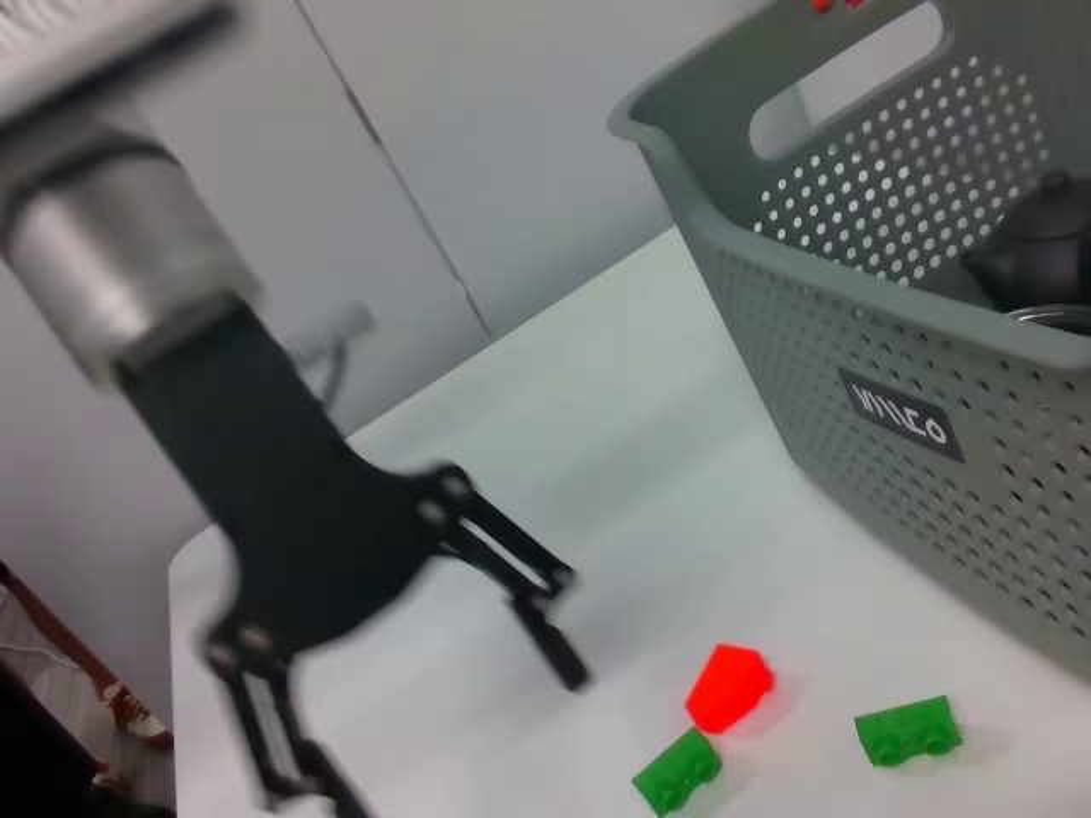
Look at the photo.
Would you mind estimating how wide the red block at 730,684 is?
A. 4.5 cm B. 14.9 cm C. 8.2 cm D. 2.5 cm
D
